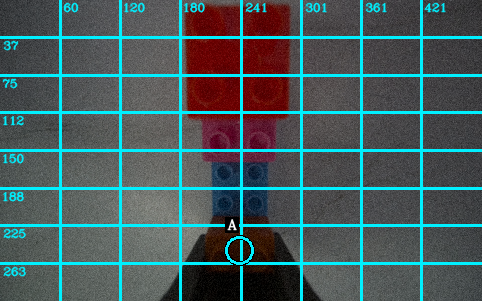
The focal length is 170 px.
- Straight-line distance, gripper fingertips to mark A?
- 1.9 centimetres
